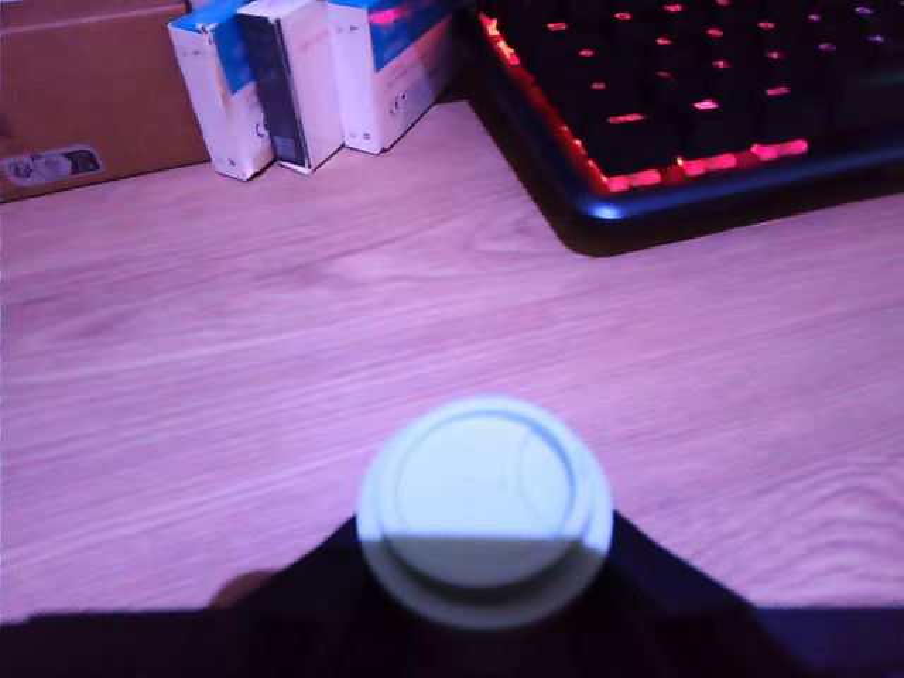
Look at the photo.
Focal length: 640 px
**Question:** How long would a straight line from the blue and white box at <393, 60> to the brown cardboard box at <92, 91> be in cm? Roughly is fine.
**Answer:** 10

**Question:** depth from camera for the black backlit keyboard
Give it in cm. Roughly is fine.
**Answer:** 18

